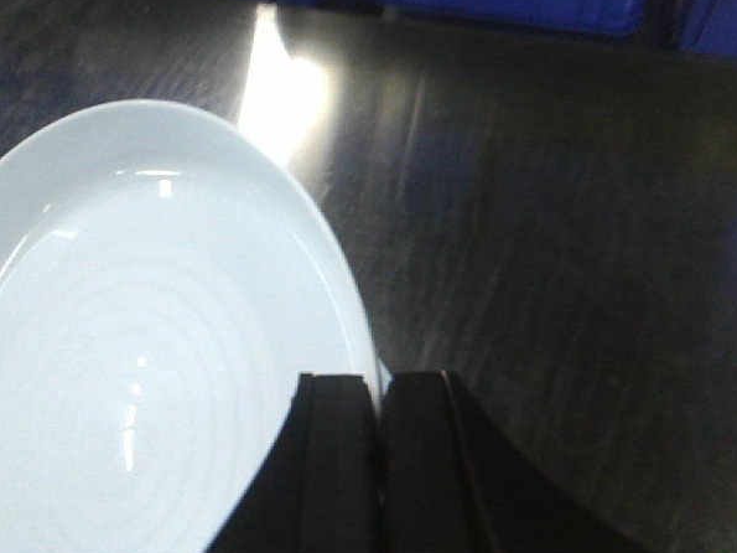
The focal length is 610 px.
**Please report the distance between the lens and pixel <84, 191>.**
Around 17.6 cm

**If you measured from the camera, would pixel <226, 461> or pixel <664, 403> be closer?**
Pixel <226, 461>

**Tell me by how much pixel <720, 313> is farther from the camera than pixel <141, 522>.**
Around 10.4 cm

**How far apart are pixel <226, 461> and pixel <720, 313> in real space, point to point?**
Around 21.4 cm

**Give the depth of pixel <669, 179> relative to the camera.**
Around 29.3 cm

